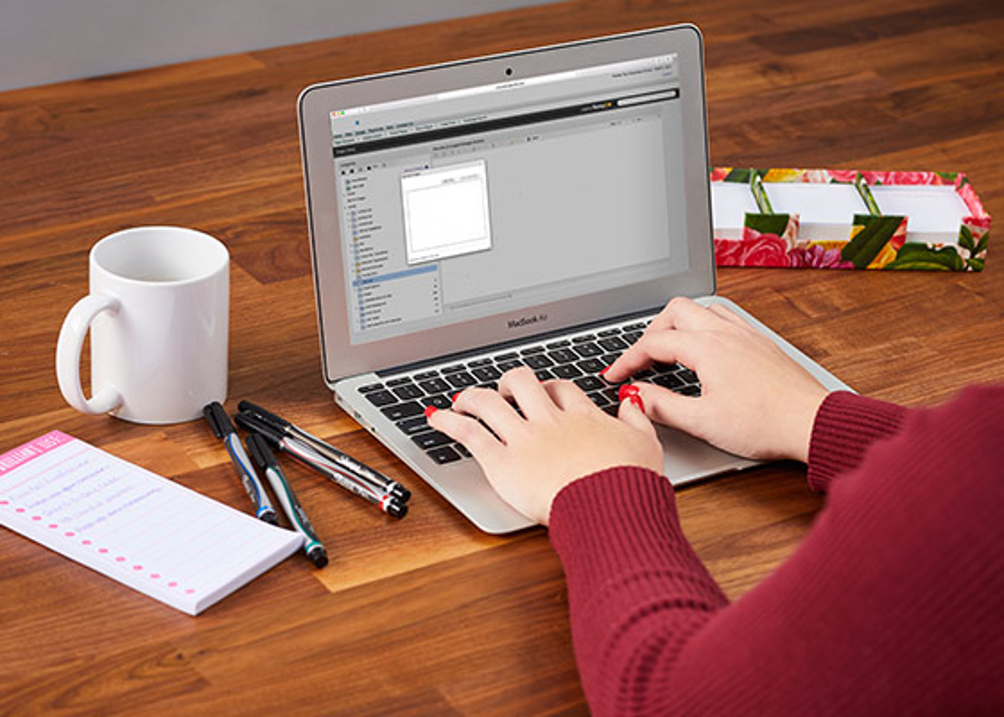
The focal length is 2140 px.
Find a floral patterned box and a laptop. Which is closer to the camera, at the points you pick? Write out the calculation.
Floral patterned box: at (848, 221), depth ~ 159.5 cm
Laptop: at (510, 235), depth ~ 141.3 cm
Depths: 141.3 < 159.5
Closer: laptop
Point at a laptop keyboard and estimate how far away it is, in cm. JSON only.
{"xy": [492, 368], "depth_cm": 141.0}
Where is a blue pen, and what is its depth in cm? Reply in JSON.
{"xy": [287, 499], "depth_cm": 129.2}
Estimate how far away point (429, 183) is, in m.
1.38
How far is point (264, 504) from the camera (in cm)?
128.6
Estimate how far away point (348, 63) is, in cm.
200.9
